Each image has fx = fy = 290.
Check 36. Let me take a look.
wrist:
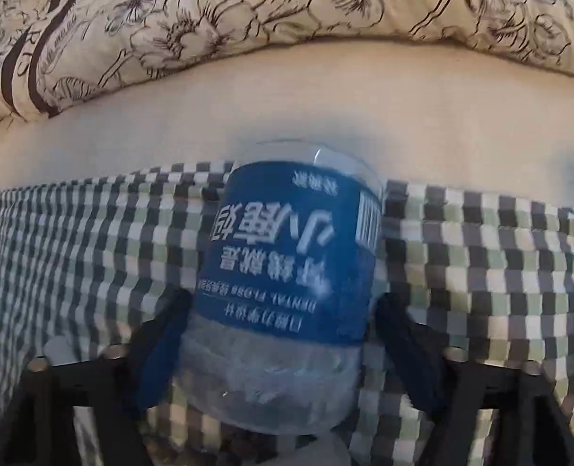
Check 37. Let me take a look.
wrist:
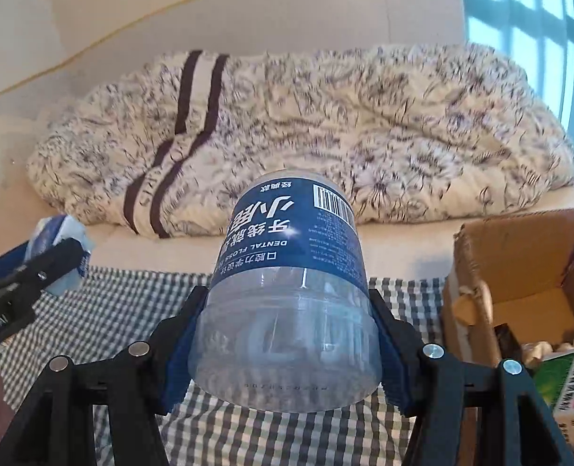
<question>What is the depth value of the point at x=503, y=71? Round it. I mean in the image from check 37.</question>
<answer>About 0.50 metres.</answer>
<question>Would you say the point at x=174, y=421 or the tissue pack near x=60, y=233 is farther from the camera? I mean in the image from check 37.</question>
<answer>The point at x=174, y=421.</answer>
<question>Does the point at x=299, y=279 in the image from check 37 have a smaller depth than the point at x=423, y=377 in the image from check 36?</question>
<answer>No.</answer>
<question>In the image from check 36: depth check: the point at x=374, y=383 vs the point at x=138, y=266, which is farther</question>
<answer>The point at x=138, y=266.</answer>
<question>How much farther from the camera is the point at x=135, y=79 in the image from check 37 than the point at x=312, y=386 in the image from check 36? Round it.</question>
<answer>0.70 metres.</answer>
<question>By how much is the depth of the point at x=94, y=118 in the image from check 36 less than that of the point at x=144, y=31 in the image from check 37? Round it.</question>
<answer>0.77 metres.</answer>
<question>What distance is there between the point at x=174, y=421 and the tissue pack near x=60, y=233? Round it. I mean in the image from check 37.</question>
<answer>About 0.26 metres.</answer>
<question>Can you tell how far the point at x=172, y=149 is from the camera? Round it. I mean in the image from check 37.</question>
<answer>About 0.71 metres.</answer>
